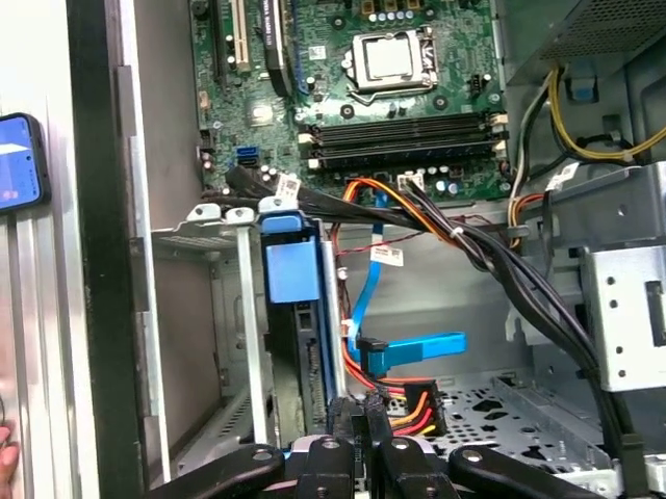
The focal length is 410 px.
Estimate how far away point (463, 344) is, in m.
0.217
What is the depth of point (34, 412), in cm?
34.3
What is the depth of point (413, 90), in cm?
32.7
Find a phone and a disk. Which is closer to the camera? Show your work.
Phone: at (16, 161), depth ≈ 33.6 cm
Disk: at (289, 271), depth ≈ 18.5 cm
Depths: 18.5 < 33.6
Closer: disk
